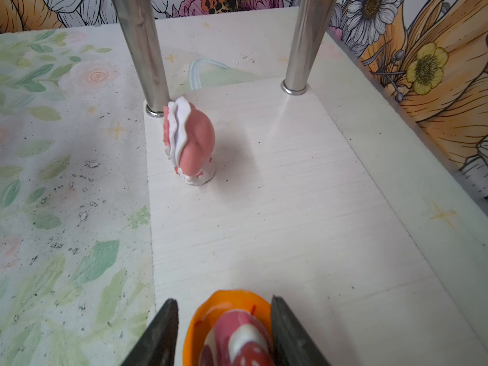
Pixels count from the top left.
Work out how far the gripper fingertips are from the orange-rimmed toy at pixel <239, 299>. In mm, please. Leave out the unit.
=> 12
